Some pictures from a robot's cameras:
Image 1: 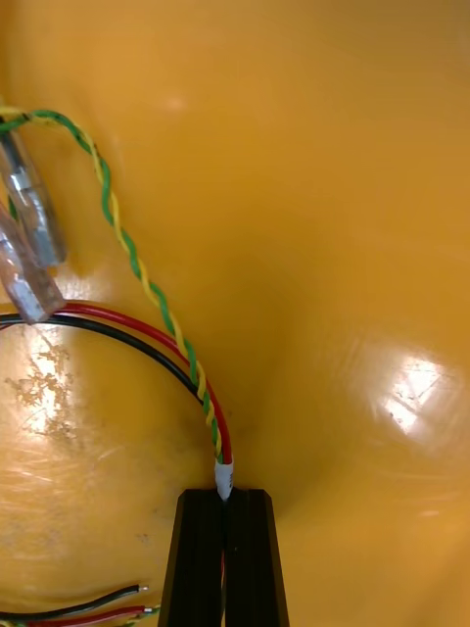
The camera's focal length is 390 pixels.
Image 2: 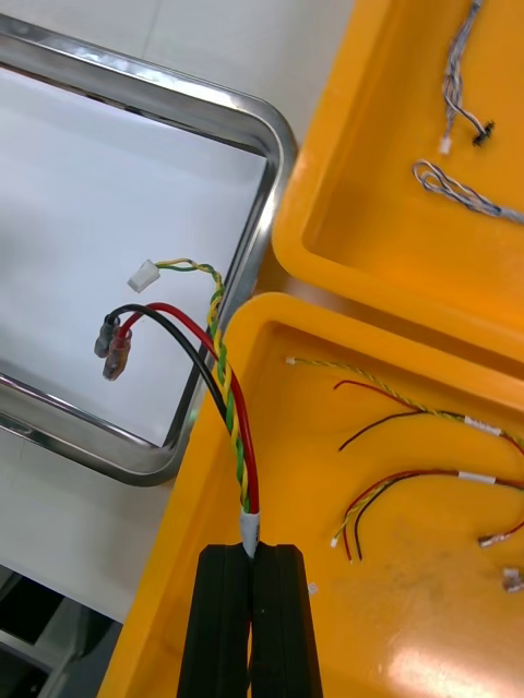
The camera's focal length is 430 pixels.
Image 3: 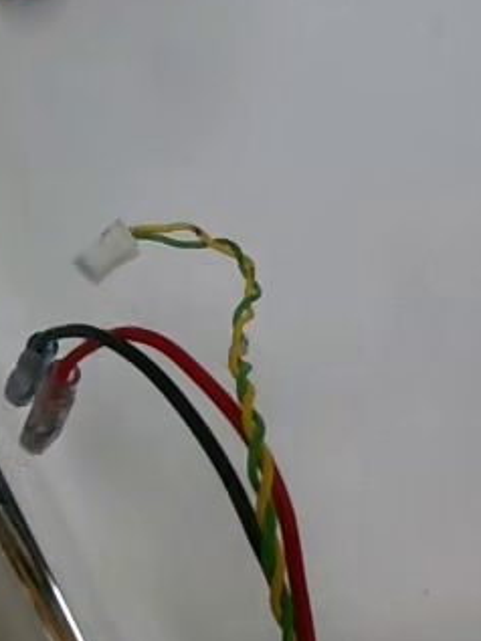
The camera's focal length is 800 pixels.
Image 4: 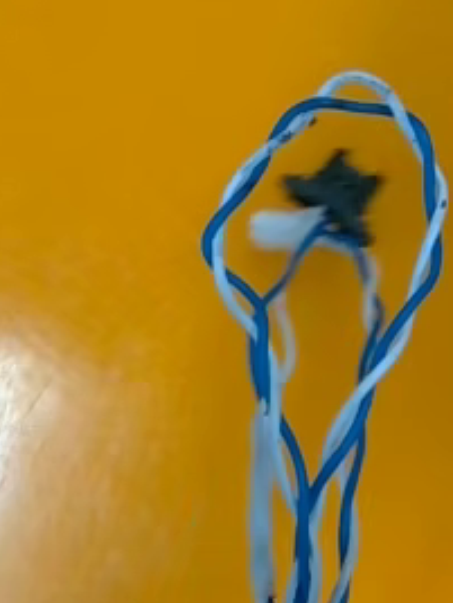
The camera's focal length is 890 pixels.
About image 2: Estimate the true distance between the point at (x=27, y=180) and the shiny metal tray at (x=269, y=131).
The distance separating the point at (x=27, y=180) and the shiny metal tray at (x=269, y=131) is roughly 17.8 centimeters.

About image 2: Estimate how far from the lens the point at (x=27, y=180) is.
The distance between the lens and the point at (x=27, y=180) is 30.5 centimeters.

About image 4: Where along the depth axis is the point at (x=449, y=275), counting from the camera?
The point at (x=449, y=275) sits 13.8 centimeters from the camera.

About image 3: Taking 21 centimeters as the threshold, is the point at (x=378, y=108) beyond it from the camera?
No.

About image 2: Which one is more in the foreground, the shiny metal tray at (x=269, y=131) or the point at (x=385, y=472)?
Between the point at (x=385, y=472) and the shiny metal tray at (x=269, y=131), the nearer to the camera turns out to be the shiny metal tray at (x=269, y=131).

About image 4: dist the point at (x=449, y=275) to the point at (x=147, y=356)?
distance from the point at (x=449, y=275) to the point at (x=147, y=356) is roughly 4.9 centimeters

